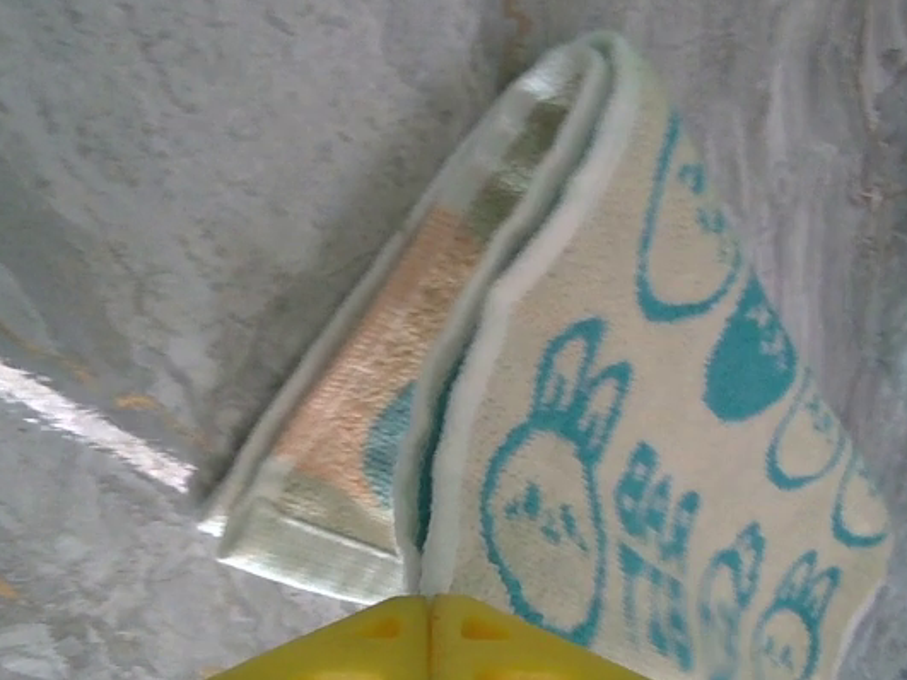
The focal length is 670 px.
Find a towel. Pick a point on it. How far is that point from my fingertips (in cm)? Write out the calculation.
Where the fingertips would meet: at (427, 636), depth ≈ 9.3 cm
Towel: at (301, 511), depth ≈ 14.9 cm
Forward = object depth - fingertip depth = 14.9 - 9.3 = 5.6 cm
Right of the fingertips ≈ -2.7 cm
Down from the fingertips ≈ -0.7 cm
Total distance = sqrt(forward^2 + right^2 + down^2) = sqrt(5.6^2 + (-2.7)^2 + (-0.7)^2) = 6.3 cm
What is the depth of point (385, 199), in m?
0.13
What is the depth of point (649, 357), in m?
0.15
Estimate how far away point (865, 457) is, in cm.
31.8
